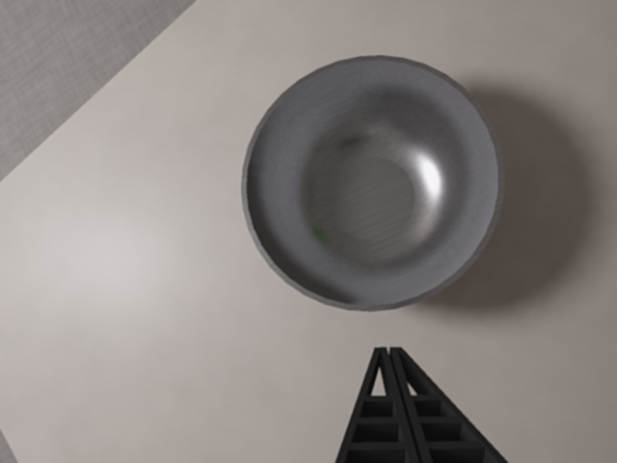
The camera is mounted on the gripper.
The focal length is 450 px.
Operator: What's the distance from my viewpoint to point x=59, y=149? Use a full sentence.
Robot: The depth of point x=59, y=149 is 13.0 inches.
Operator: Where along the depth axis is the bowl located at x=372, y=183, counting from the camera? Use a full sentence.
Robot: From the viewpoint of this photo, the bowl located at x=372, y=183 is 10.8 inches away.
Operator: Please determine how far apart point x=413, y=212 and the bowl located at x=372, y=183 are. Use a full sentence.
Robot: A straight line from point x=413, y=212 to the bowl located at x=372, y=183 would be 1.2 inches long.
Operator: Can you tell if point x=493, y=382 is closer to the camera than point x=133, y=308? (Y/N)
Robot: Y.
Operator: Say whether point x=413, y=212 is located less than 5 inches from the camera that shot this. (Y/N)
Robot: N.
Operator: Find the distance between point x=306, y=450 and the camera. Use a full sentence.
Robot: Seen from the camera, point x=306, y=450 lies at a depth of 10.5 inches.
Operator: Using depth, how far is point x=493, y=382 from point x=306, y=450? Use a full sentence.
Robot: A straight line from point x=493, y=382 to point x=306, y=450 would be 4.6 inches long.
